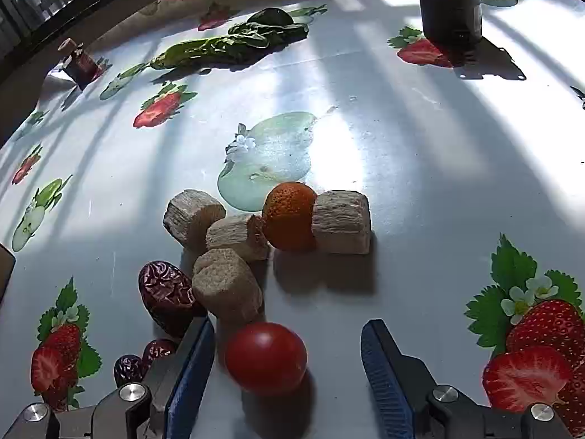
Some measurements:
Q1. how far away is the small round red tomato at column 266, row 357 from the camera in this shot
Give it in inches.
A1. It's roughly 4.6 in from the lens.

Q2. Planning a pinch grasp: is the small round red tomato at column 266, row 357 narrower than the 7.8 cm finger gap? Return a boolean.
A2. True

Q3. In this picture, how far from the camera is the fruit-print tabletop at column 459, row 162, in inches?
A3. The depth is 6.7 in.

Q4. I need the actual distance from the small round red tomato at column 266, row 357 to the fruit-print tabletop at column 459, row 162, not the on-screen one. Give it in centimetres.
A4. Close to 14.3 cm.

